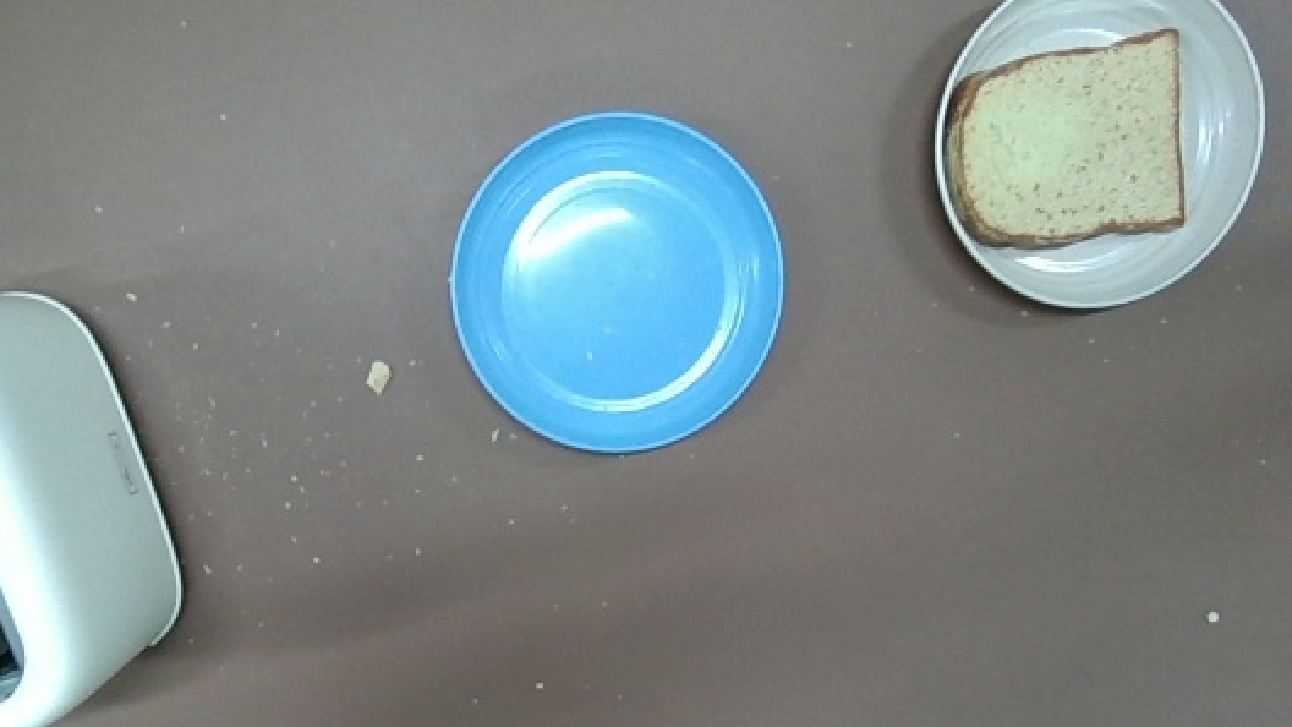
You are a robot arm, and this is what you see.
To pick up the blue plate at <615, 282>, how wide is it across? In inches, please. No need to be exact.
8 inches
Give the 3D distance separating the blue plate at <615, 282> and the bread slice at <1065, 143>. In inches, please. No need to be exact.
11 inches
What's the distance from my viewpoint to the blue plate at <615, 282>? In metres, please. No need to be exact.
0.58 metres
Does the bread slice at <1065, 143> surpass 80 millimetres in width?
yes
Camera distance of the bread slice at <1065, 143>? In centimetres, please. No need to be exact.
56 centimetres
